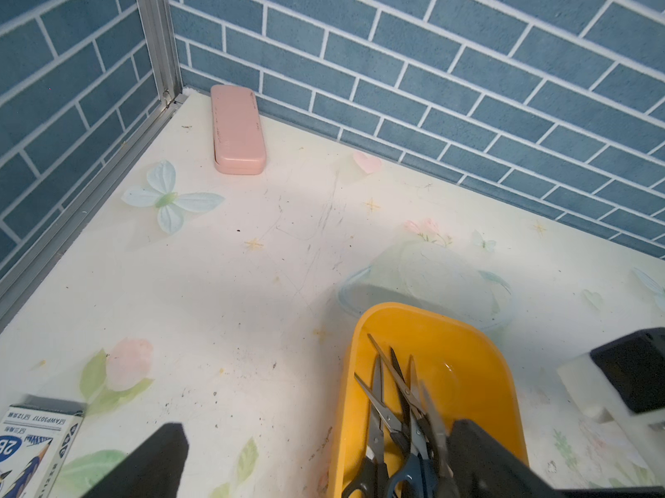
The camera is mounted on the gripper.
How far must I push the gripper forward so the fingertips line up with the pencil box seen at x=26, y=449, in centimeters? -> Roughly 6 centimeters ahead of the tips.
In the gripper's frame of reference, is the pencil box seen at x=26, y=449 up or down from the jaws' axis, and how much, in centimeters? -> It's 12 centimeters down in the gripper's frame.
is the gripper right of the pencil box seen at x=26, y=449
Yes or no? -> yes
